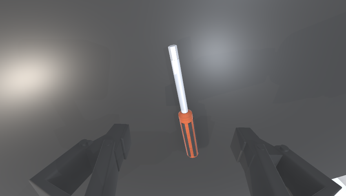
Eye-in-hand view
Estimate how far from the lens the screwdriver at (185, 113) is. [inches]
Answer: around 5.5 in
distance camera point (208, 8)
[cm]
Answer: around 10.4 cm
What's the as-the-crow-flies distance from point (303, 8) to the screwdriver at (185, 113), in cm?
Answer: around 12.0 cm
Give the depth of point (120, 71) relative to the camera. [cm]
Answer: around 12.5 cm
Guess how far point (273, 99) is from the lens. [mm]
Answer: around 150 mm
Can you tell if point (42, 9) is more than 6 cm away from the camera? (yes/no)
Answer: yes
